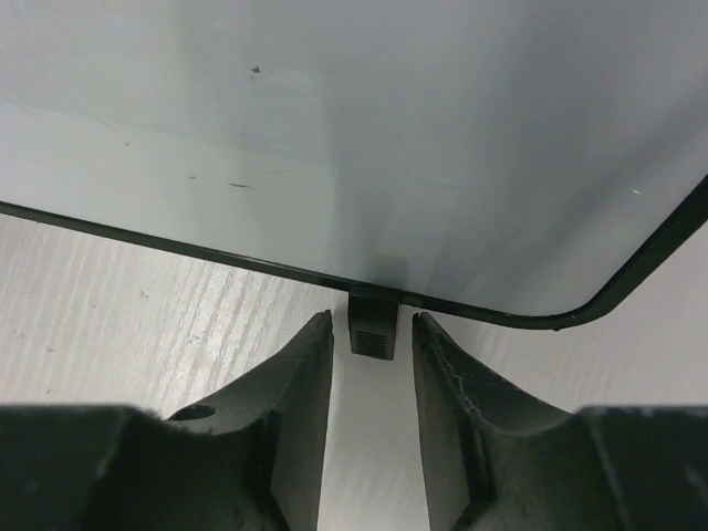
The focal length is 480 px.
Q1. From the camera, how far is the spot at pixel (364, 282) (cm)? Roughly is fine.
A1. around 16 centimetres

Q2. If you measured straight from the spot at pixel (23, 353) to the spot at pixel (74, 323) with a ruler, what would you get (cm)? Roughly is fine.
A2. around 2 centimetres

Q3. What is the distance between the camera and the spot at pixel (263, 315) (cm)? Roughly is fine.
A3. around 16 centimetres

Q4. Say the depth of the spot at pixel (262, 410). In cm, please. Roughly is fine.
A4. around 7 centimetres

